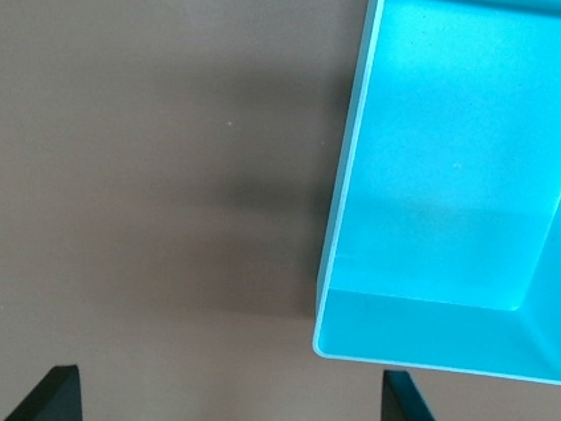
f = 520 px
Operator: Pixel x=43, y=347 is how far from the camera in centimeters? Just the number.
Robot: 57.9
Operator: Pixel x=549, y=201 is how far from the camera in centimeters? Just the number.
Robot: 50.3
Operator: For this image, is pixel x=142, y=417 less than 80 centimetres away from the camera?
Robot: Yes
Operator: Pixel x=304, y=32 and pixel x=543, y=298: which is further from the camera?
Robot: pixel x=543, y=298
